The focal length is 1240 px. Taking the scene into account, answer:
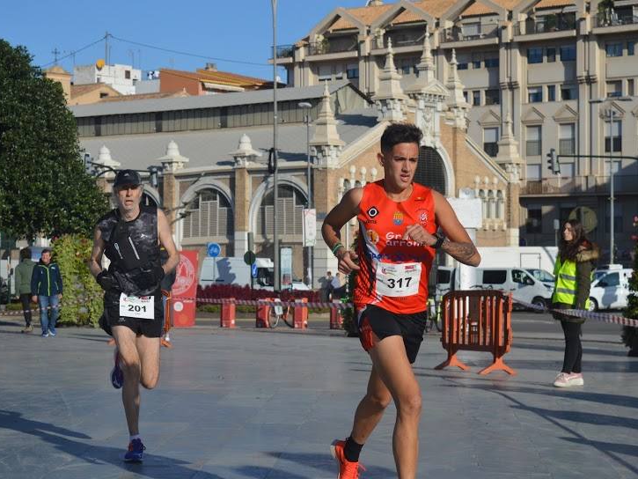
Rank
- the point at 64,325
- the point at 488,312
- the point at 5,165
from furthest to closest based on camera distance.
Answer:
the point at 5,165, the point at 64,325, the point at 488,312

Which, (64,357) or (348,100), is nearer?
(64,357)

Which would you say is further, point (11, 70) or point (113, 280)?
point (11, 70)

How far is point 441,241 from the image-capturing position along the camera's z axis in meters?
6.81

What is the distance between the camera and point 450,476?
7790mm

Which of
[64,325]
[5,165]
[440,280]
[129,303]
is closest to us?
[129,303]

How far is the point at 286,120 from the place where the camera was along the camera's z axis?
70695 mm

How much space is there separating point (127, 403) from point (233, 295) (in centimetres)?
3665

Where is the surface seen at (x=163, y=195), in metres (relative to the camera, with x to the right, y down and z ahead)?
(-8.37, -2.39, 66.72)

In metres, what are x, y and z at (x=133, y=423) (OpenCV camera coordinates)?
(-1.26, 1.24, 8.40)

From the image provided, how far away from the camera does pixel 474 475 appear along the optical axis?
7.86 meters

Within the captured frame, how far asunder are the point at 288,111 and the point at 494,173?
12876 millimetres

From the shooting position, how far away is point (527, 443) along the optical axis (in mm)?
9267

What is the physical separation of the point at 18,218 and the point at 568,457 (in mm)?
33136

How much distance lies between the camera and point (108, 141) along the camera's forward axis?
3011 inches

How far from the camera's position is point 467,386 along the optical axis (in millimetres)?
13923

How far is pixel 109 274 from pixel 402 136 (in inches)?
114

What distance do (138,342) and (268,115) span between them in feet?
205

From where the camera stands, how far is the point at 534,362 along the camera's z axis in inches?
721

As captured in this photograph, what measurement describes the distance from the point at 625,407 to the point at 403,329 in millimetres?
5688

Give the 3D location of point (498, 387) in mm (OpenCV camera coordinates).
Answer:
(2002, 1653, 13828)

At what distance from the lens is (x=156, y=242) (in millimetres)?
8880

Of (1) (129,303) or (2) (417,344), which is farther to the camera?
(1) (129,303)
